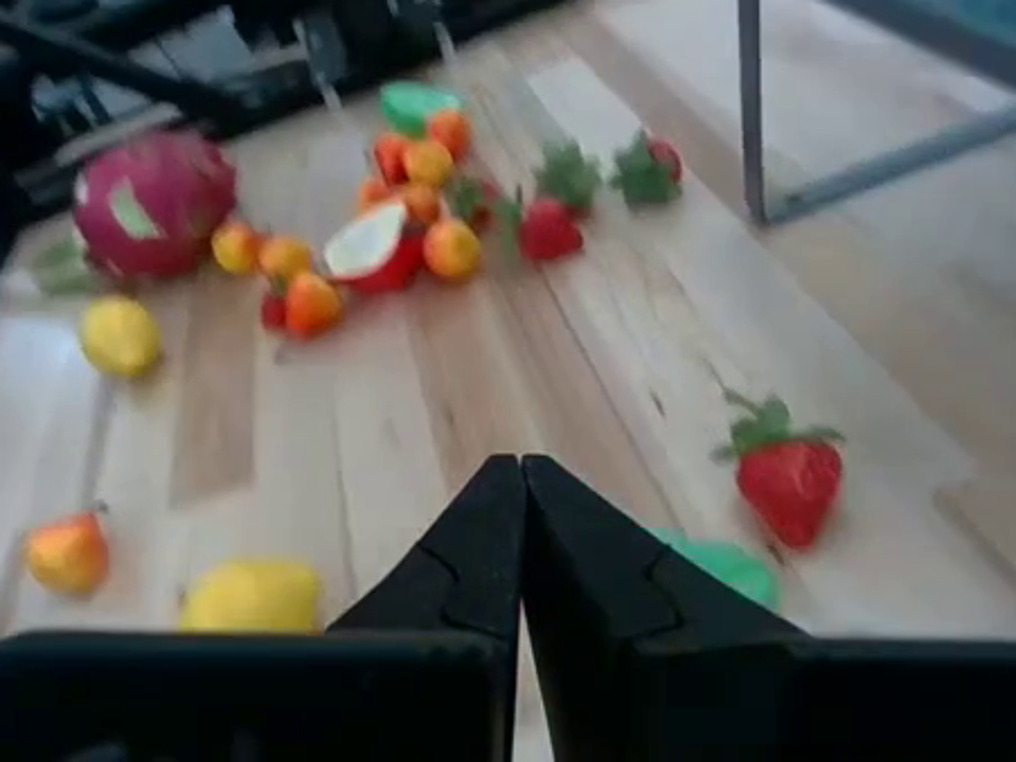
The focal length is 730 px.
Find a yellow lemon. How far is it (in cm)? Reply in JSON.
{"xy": [253, 596], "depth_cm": 25.3}
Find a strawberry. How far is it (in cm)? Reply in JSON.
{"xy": [789, 458], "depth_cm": 23.2}
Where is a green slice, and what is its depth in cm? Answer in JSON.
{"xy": [413, 100], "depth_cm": 51.7}
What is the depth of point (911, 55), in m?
0.41
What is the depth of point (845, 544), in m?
0.24
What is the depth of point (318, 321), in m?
0.40
